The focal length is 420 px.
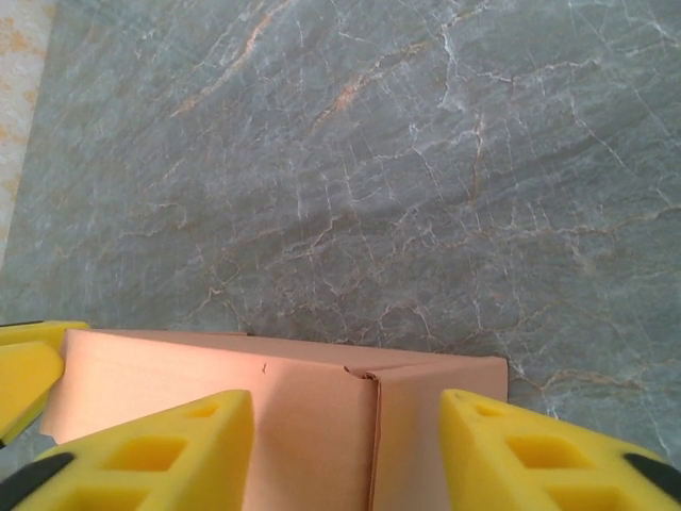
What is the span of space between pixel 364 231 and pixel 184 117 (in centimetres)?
21.0

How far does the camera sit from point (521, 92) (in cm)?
17.9

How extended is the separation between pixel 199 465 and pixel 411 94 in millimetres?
196

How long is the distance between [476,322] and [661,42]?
4.94 inches

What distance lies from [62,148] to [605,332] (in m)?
0.563

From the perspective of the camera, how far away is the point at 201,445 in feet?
0.219

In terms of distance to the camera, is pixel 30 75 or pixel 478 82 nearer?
pixel 478 82

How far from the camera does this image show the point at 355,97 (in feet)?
0.768

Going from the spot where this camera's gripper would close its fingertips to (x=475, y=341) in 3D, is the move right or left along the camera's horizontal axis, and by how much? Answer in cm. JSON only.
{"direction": "right", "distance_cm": 5.4}

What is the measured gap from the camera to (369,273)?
20.9 cm

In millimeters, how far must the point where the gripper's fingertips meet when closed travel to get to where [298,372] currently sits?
14

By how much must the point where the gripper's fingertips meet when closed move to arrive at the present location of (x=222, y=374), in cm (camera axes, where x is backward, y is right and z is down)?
(-1.8, -3.3, -0.3)

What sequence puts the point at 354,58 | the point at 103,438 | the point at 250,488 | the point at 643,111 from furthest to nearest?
the point at 354,58 > the point at 643,111 > the point at 250,488 > the point at 103,438

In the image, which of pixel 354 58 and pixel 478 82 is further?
pixel 354 58

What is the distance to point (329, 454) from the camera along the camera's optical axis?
88 mm

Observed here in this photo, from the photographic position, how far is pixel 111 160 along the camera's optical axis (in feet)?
1.321

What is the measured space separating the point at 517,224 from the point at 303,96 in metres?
0.157

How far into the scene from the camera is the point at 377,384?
8.7cm

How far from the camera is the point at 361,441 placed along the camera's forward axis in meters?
0.084

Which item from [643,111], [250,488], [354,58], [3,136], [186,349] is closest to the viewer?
[250,488]

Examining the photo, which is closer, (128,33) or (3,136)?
(128,33)

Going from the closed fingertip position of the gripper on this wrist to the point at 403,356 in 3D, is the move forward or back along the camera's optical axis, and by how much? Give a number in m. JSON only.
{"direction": "forward", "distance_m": 0.059}

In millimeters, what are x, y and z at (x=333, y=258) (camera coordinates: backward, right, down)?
(-224, -6, 3)

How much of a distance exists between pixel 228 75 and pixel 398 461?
0.987 ft

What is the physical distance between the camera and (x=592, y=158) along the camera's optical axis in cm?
15.9

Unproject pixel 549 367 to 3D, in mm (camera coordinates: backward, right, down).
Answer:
(-155, 77, 43)

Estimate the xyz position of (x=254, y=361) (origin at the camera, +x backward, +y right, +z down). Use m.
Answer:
(-0.105, -0.023, 0.028)
